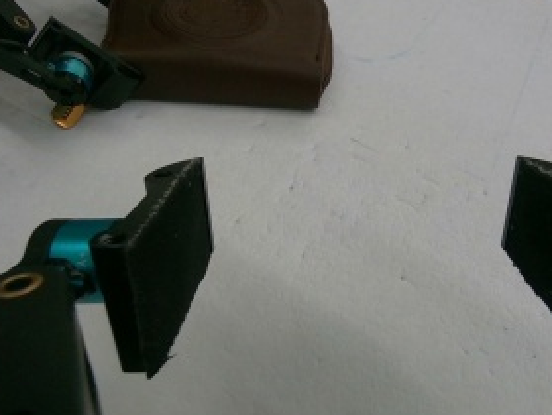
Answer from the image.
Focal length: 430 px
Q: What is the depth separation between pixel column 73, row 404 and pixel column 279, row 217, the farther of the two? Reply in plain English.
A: Taking pixel column 73, row 404 as the reference, pixel column 279, row 217 is farther away by 0.118 metres.
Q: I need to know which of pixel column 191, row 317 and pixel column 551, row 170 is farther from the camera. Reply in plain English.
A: Between pixel column 551, row 170 and pixel column 191, row 317, the one that lies farther from the camera is pixel column 191, row 317.
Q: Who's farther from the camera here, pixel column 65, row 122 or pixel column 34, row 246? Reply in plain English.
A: As for pixel column 65, row 122 and pixel column 34, row 246, the farther away is pixel column 65, row 122.
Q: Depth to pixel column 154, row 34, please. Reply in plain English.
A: Pixel column 154, row 34 has a depth from the camera of 0.198 metres.
